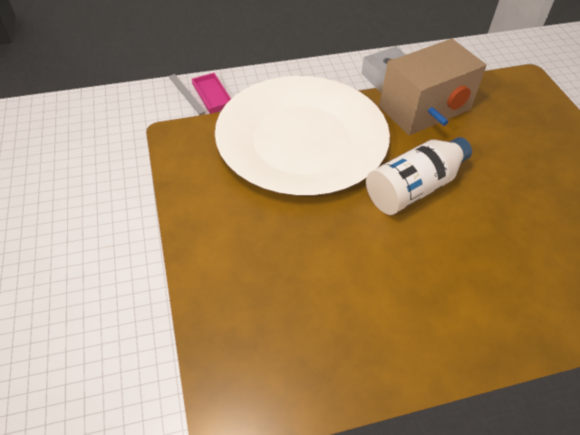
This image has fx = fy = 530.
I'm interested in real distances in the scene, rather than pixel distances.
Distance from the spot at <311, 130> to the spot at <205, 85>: 178 mm
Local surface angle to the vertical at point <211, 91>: 90 deg
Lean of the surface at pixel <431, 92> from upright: 0 deg
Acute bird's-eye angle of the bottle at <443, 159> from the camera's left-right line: 35 deg
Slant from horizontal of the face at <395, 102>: 90 deg
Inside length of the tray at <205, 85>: 69 mm
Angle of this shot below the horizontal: 51 deg
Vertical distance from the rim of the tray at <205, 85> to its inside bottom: 8 mm
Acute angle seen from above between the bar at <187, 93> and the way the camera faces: 34 deg
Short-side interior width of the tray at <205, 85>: 31 mm
